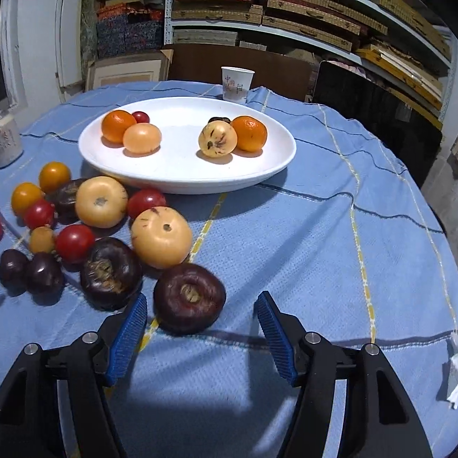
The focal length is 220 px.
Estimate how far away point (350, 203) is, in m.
0.19
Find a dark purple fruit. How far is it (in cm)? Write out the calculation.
Position in the image: (189, 302)
Endpoints: (154, 286), (219, 314)
Span in pixels = sqrt((219 - 154)^2 + (314 - 286)^2) = 71 px
Actual span ≈ 4.0 cm
Depth = focal length * actual span / span in pixels = 220 * 4.0 / 71 = 12.4 cm
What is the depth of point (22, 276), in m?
0.12
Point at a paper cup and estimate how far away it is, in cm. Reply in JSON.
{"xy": [236, 84], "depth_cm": 37.0}
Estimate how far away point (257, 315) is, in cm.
12.8
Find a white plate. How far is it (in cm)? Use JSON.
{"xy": [201, 183], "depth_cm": 15.1}
